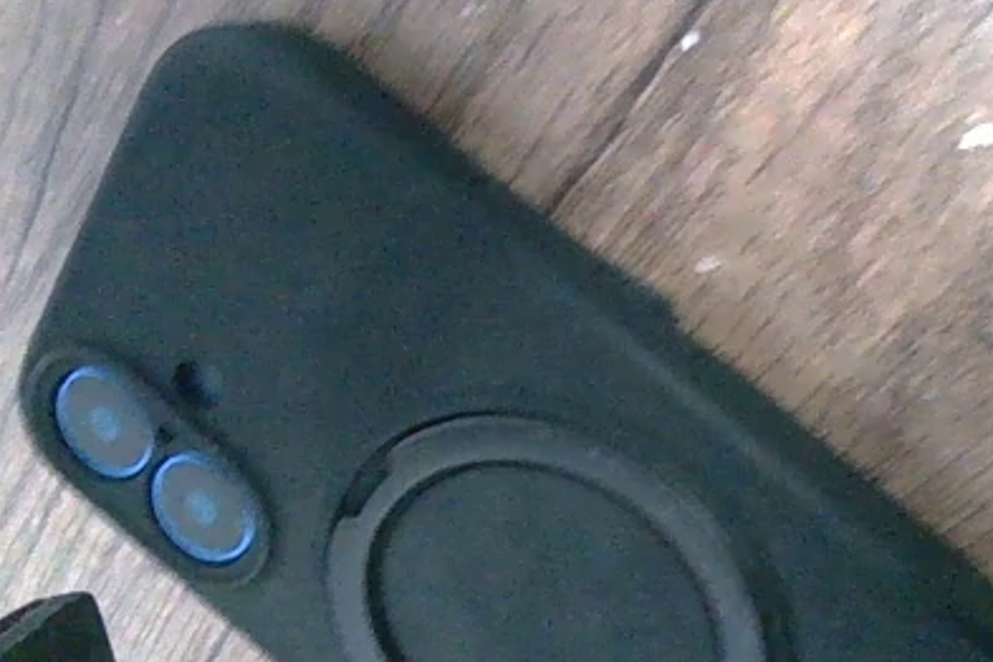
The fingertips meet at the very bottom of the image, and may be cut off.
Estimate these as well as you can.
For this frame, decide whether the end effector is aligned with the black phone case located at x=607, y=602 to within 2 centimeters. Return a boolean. true
